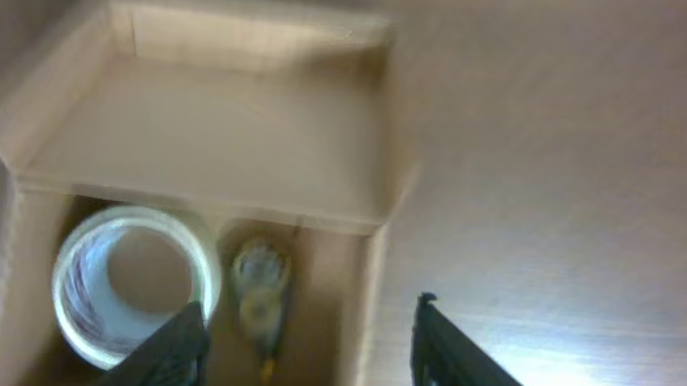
### What's the spacing between the jaw tips and the tape roll? Round it. Spell it out.
twenty-three centimetres

### How far must you still advance to be level with the box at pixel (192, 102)? Round it. Spell it out.
twenty centimetres

### how far is the box off the gripper centerline, left or right? Round it. Spell it out.
eight centimetres to the left

